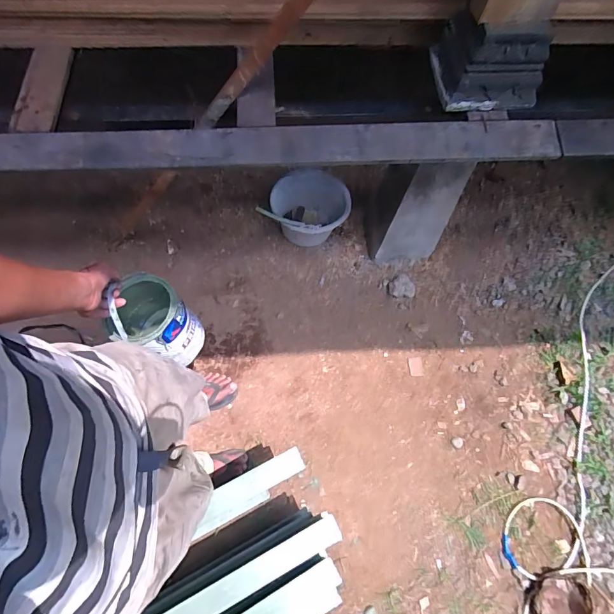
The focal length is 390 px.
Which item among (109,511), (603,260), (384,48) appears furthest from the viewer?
(603,260)

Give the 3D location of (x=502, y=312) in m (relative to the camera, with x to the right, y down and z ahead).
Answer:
(0.738, 0.015, 1.580)

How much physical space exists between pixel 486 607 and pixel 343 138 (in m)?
1.326

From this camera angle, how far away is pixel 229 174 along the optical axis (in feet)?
5.407

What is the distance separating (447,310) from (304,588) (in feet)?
3.457

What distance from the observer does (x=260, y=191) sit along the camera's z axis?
1.628 meters

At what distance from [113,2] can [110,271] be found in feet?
2.096

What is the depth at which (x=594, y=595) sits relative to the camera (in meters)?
1.258

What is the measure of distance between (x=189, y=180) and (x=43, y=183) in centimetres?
60.3

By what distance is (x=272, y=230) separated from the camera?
1.570 metres

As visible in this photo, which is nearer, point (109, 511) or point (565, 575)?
point (109, 511)

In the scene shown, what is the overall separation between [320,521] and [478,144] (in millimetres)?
913

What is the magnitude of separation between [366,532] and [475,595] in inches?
13.00

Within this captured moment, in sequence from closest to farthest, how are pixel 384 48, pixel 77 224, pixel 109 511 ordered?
1. pixel 109 511
2. pixel 384 48
3. pixel 77 224

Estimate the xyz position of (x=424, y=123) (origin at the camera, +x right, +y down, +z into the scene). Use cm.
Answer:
(26.2, -41.6, 88.7)

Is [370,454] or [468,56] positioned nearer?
[468,56]

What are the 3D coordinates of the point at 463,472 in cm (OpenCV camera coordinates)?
(48.9, 52.0, 133.8)

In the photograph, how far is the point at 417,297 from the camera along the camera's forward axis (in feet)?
5.082

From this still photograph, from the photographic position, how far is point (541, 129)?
92.2 centimetres

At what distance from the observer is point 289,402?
1.354 metres

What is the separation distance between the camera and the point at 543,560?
4.165ft

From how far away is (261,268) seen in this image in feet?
5.163

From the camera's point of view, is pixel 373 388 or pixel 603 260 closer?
pixel 373 388
